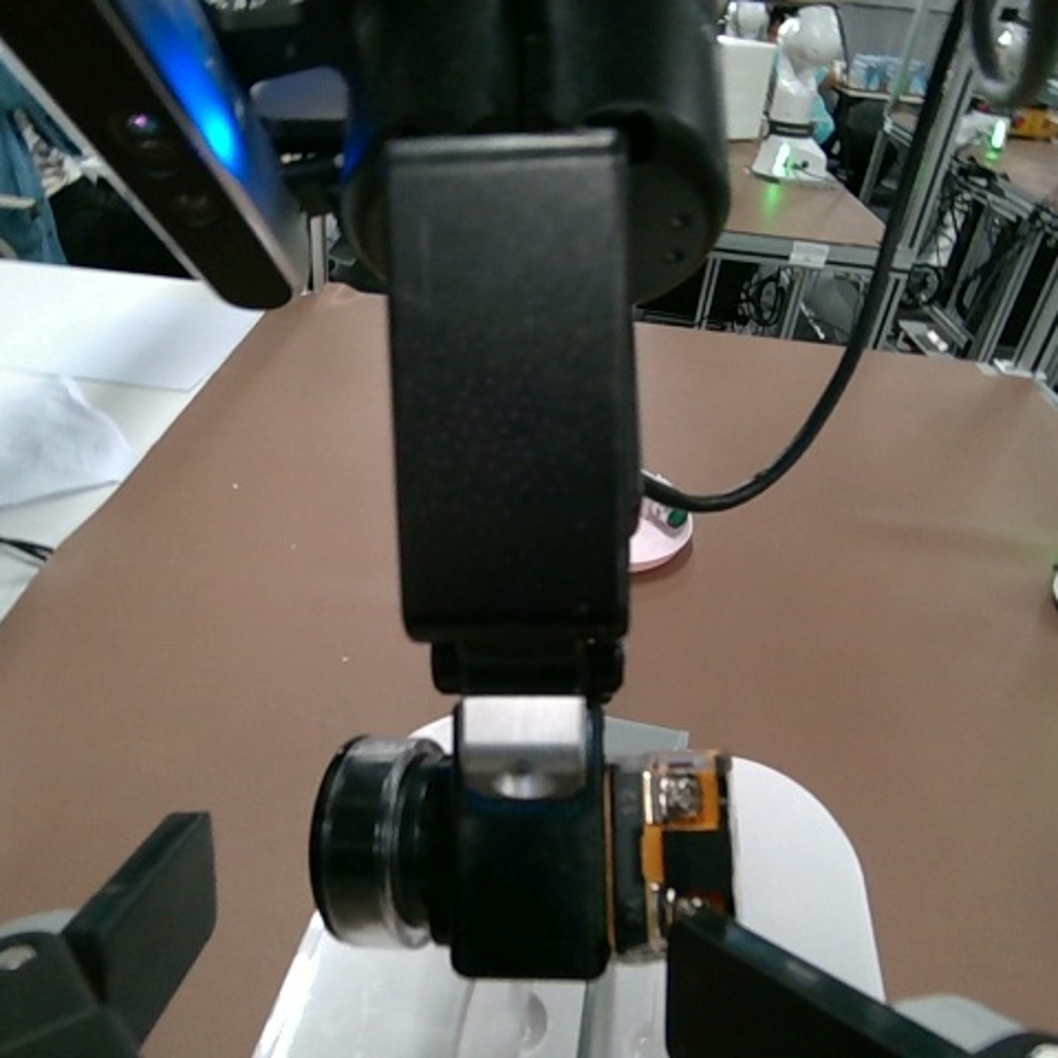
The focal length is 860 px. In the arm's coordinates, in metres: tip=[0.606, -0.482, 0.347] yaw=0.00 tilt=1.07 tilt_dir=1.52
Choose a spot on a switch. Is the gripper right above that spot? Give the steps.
Switch: at (534, 849)
Going straight down, the gripper lands at: (462, 892)
Error right in the picture: about 0.013 m
Error up in the picture: about 0.004 m
Picture right, in the arm's axes = (cos(yaw), sin(yaw)) = (cos(0.00), sin(0.00)) = (1.000, 0.000)
Picture up, in the arm's axes = (-sin(yaw), cos(yaw)) = (0.000, 1.000)
Move = error right * picture right + error up * picture up = 0.013 * (1.000, 0.000) + 0.004 * (0.000, 1.000) = (0.013, 0.004) m
Target = tip + move = (0.606, -0.482) + (0.013, 0.004) = (0.619, -0.478) m
Length of the move = sqrt(0.013^2 + 0.004^2) = 0.014 m
Lined up (within 0.02 m)? 0.014 < 0.02, so yes
